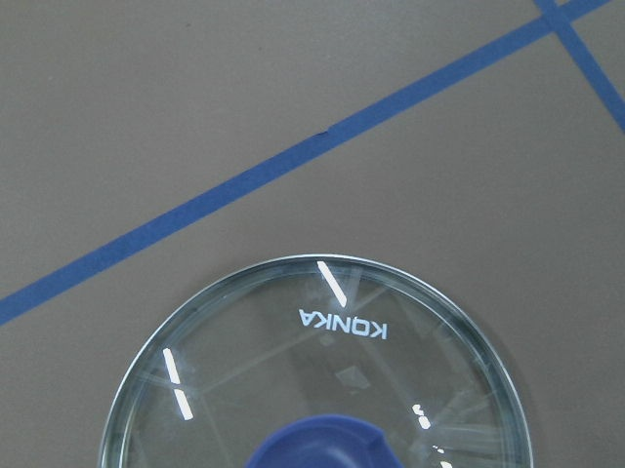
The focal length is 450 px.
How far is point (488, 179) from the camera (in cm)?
21.7
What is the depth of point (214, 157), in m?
0.21
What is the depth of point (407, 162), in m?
0.22
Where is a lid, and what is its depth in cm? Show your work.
Position in the image: (328, 361)
Edge pixels: (134, 361), (499, 361)
Size in the image = 499 - 134 = 365 px
True size ≈ 15.9 cm
Depth = focal length × true size / size in the image = 450 × 15.9 / 365 = 19.6 cm
